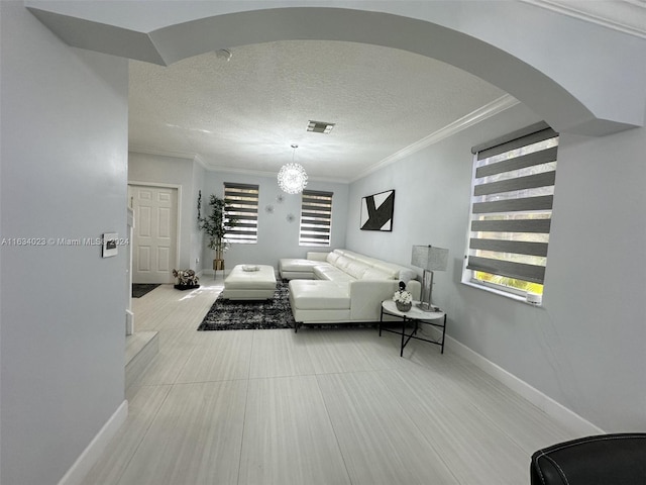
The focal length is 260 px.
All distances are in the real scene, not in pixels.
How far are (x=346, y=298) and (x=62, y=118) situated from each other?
2.76 metres

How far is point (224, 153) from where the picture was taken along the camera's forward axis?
4766 mm

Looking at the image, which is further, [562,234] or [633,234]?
[562,234]

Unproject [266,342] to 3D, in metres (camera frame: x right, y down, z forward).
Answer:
(-0.62, 1.09, 2.82)

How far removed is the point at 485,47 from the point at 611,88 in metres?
0.86

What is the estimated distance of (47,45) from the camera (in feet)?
3.19

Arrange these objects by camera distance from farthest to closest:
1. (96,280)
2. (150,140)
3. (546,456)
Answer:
(150,140) → (96,280) → (546,456)

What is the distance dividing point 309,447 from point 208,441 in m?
0.60

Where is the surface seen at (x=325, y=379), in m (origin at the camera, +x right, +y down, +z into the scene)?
(0.02, 1.16, 2.18)

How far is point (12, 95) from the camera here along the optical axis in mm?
844

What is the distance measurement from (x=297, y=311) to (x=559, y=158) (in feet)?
9.13

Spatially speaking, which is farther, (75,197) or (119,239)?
(119,239)

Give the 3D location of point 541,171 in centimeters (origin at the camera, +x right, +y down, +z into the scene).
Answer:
(180, -59, 211)

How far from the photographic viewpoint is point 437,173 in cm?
328

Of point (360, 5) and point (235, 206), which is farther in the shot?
point (235, 206)

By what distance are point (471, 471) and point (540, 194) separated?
2.03 meters

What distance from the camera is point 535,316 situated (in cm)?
202

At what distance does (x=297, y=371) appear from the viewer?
2.28 metres

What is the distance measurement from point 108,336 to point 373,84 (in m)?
2.68

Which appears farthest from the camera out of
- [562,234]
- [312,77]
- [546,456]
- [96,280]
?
[312,77]

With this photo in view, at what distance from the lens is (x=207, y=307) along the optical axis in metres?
3.82

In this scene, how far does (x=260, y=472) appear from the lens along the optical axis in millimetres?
1324

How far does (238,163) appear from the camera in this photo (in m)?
5.48
